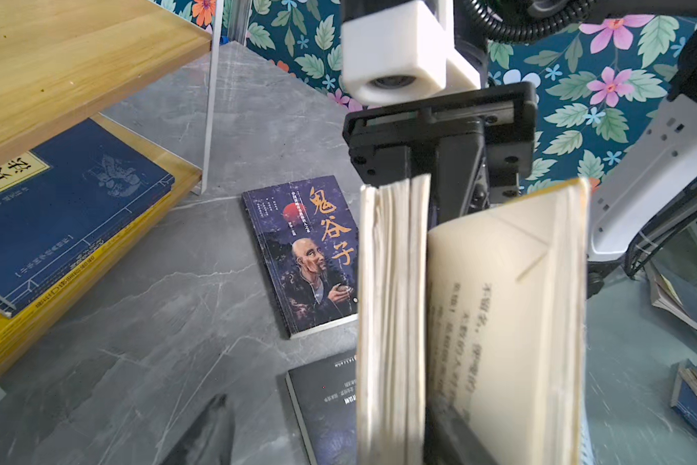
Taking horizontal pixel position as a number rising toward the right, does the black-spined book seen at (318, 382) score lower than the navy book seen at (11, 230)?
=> no
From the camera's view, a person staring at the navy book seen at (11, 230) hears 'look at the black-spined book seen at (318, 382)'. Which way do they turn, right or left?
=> right
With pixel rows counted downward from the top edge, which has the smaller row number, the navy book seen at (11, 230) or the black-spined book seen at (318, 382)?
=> the navy book
